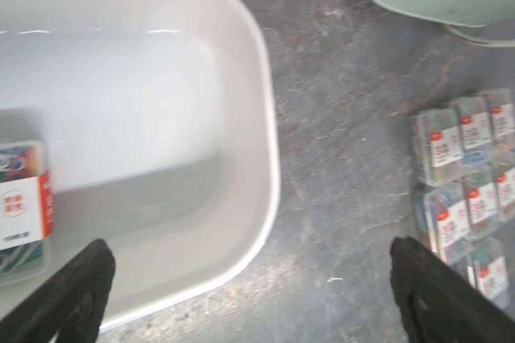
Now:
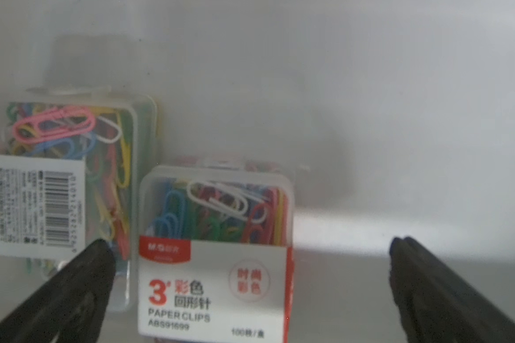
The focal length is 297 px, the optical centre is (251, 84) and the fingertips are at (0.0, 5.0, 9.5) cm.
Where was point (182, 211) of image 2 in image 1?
out of view
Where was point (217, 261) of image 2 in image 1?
out of view
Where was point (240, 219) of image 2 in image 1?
[5, 171]
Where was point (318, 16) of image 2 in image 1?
[38, 53]
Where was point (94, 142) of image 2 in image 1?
out of view
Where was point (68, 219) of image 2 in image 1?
out of view
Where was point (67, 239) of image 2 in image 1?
out of view
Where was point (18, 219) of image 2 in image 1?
out of view
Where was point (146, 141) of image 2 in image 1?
out of view
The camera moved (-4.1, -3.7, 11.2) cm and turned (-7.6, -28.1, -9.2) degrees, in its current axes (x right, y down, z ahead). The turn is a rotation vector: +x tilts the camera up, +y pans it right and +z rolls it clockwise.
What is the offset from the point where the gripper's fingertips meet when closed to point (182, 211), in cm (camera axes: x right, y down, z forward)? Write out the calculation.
Match in image 1: out of view, so can't triangulate
Depth by eye: about 9.7 cm
Right of the camera: about -2.2 cm
Down from the camera: about 3.9 cm
Offset = (right, down, depth) - fingertips = (-2.2, 3.9, 9.7) - (0.0, 5.0, 9.5) = (-2.2, -1.1, 0.2) cm
Between the fingers? maybe
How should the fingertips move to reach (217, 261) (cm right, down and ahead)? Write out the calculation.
Match in image 1: out of view, so can't triangulate
Depth by eye: about 9.5 cm
Right of the camera: about -1.1 cm
Down from the camera: about 5.3 cm
Offset = (right, down, depth) - fingertips = (-1.1, 5.3, 9.5) - (0.0, 5.0, 9.5) = (-1.1, 0.3, 0.0) cm
Between the fingers? yes
